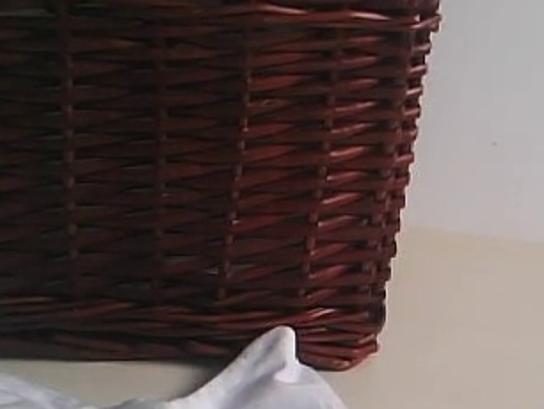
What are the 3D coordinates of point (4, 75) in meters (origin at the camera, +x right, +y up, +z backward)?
(-0.124, 0.059, -0.431)

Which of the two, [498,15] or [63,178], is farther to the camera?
[498,15]

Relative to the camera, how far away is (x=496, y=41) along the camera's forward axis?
641 mm

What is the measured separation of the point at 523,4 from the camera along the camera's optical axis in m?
0.625

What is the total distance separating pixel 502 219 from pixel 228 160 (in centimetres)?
32.9

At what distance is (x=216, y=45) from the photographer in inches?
16.76

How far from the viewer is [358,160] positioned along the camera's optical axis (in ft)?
1.526

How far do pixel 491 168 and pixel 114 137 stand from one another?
347mm

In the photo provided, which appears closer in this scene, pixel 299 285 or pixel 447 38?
pixel 299 285

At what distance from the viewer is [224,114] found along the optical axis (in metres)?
0.442

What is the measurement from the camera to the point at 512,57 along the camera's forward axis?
2.112 feet

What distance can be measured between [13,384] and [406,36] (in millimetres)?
274

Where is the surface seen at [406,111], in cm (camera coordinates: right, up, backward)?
(7.1, 4.9, -46.0)

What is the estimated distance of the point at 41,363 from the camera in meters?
0.497

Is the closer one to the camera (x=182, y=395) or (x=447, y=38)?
(x=182, y=395)

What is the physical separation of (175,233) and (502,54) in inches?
12.11

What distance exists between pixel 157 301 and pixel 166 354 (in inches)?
1.36

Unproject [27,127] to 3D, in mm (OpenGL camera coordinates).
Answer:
(-117, 37, -442)

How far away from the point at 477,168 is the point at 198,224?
299 mm

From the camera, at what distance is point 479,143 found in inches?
26.70

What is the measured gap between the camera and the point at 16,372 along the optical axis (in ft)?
1.607
